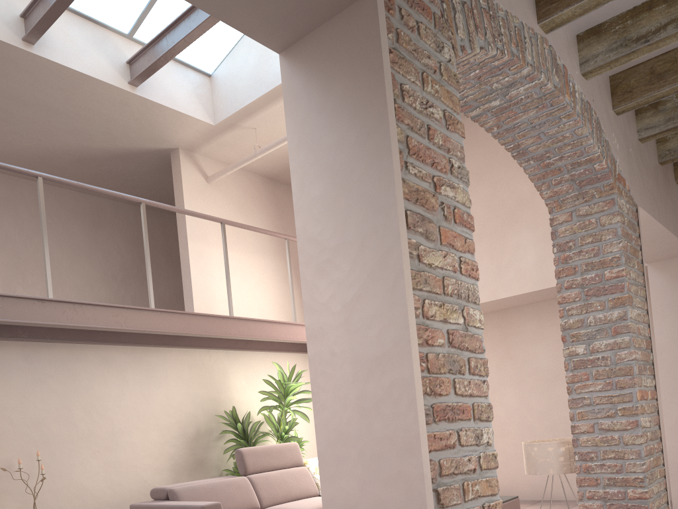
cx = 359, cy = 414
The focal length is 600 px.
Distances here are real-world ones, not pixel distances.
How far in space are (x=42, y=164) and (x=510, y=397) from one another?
5.87 meters

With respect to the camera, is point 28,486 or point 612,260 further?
point 28,486

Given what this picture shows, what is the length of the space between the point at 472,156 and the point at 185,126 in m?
3.01

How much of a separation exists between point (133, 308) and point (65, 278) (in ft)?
9.15

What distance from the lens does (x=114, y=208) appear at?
25.5 ft

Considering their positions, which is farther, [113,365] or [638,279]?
[113,365]

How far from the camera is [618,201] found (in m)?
3.36

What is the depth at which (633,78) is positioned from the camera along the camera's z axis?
3.35m

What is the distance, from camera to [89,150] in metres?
6.43

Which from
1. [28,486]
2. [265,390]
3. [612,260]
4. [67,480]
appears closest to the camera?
[612,260]

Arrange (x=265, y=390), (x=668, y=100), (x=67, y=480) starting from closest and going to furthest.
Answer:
(x=668, y=100) → (x=67, y=480) → (x=265, y=390)

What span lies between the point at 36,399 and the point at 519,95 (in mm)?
4390

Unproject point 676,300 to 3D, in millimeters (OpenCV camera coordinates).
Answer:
(2753, -993, 5212)

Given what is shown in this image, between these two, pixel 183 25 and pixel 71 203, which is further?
pixel 71 203

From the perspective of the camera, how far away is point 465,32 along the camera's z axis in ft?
6.71

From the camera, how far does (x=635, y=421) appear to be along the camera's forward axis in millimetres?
3355

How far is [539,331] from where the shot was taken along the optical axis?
6781mm

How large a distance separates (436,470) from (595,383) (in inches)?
85.6

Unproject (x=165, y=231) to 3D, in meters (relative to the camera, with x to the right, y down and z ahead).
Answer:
(-2.69, -2.55, 8.35)

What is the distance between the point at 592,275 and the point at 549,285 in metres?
2.63

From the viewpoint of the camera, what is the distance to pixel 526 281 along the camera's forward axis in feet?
20.1

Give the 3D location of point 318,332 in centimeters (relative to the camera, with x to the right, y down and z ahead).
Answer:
(-13, -25, 183)

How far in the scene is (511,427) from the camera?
7.05 m
